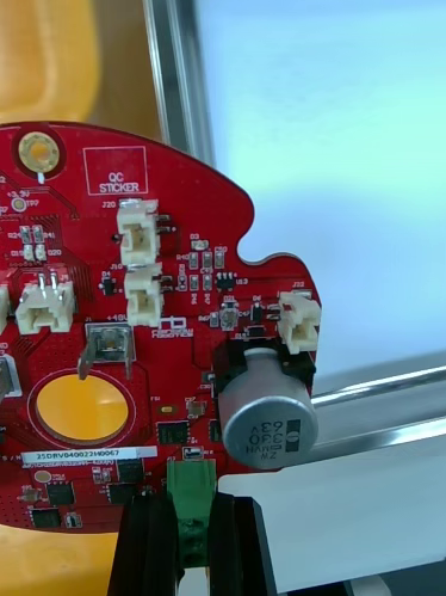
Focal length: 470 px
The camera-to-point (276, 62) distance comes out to 21.0 centimetres.
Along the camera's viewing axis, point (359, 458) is 29.4 centimetres out.
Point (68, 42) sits 19.4 centimetres from the camera.
